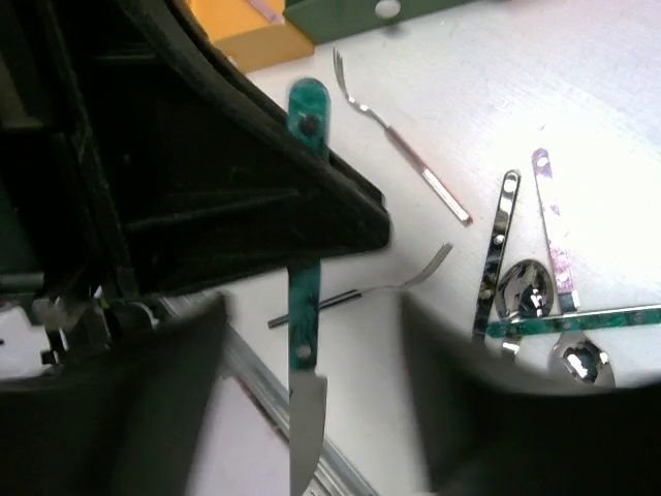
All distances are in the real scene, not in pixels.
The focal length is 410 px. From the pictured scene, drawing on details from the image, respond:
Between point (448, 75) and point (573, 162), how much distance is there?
13.0 centimetres

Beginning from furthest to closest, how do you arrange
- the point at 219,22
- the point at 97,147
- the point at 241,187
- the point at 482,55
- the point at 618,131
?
the point at 219,22
the point at 482,55
the point at 618,131
the point at 241,187
the point at 97,147

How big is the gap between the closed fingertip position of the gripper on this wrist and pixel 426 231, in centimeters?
24.2

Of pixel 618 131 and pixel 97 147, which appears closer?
pixel 97 147

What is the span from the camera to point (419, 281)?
0.372 m

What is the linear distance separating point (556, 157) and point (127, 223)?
12.77 inches

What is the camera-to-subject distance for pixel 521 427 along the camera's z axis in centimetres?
5.6

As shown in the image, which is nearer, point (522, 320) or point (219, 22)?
point (522, 320)

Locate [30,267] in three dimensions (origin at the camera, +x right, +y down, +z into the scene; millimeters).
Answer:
(-72, 3, 96)

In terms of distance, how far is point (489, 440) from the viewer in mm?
67

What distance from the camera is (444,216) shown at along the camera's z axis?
0.361 m

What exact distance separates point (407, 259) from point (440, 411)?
0.288 meters

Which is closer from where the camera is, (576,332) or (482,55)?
(576,332)

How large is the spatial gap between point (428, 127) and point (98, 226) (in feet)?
1.059

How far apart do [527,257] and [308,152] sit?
27.3 cm

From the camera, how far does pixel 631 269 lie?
0.974 ft

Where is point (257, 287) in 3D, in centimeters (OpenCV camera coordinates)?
(-8.3, 3.8, 46.0)

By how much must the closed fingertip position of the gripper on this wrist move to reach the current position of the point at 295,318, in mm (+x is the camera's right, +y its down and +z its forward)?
(-7, 8, 5)

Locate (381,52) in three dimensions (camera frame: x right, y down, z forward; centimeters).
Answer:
(4.9, -19.6, 39.0)

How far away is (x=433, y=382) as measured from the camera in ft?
0.332

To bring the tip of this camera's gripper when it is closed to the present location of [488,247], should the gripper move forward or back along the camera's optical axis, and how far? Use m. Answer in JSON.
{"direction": "forward", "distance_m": 0.195}

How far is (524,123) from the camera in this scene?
33.1 centimetres

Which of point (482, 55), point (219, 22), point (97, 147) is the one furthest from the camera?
point (219, 22)

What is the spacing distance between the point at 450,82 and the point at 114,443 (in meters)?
0.373

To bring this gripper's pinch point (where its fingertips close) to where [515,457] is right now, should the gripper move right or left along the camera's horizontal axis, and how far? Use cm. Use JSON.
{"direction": "right", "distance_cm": 3.5}

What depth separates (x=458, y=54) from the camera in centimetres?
35.6

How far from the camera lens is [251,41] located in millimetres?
399
